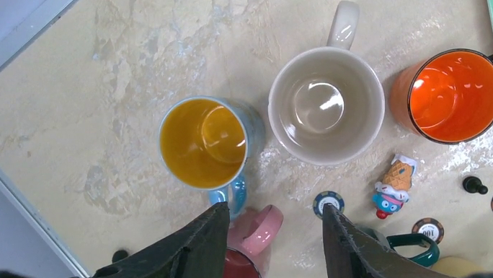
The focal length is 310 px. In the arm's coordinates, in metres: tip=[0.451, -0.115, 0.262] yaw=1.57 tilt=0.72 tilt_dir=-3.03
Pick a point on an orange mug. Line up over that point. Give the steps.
Orange mug: pixel (447, 90)
Going straight down, the gripper lands at: (301, 153)
Offset right in the picture ~ 0.170 m
Offset up in the picture ~ 0.078 m
Picture right, in the arm's axes = (cos(yaw), sin(yaw)) = (cos(1.57), sin(1.57)) = (0.001, 1.000)
Picture up, in the arm's axes = (-sin(yaw), cos(yaw)) = (-1.000, 0.001)
Move = offset right * picture right + offset up * picture up = 0.170 * (0.001, 1.000) + 0.078 * (-1.000, 0.001) = (-0.078, 0.170) m
Goal = tip + move = (0.451, -0.115) + (-0.078, 0.170) = (0.373, 0.055) m
Length of the move = sqrt((-0.078)**2 + 0.170**2) = 0.187 m
Lined up before moving (within 0.02 m)? 0.187 >= 0.02, so no
